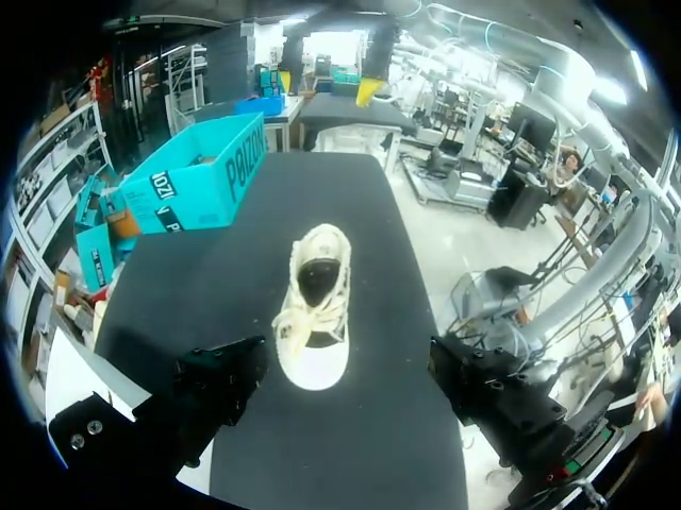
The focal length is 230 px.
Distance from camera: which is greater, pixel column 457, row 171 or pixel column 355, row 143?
Pixel column 355, row 143.
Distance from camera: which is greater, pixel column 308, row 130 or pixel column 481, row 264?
Pixel column 481, row 264.
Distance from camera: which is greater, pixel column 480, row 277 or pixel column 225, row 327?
Pixel column 480, row 277.
